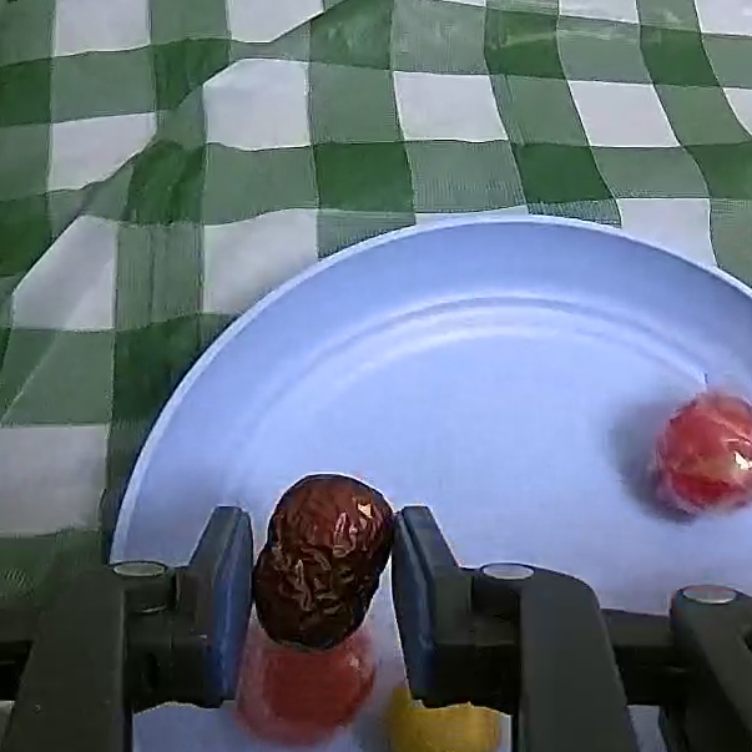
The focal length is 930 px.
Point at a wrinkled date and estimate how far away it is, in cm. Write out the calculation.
Position in the image: (323, 560)
Opposite edges: (292, 645), (350, 478)
Apparent span = sqrt((350 - 292)**2 + (645 - 478)**2) = 177 px
Real span ~ 2.8 cm
Depth = focal length * real span / apparent span = 930 * 2.8 / 177 = 14.7 cm
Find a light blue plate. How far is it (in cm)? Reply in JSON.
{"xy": [495, 368], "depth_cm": 23.5}
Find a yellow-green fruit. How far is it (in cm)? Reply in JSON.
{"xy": [440, 746], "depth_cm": 17.6}
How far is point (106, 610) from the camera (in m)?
0.090
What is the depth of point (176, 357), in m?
0.240
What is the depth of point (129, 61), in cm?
28.9
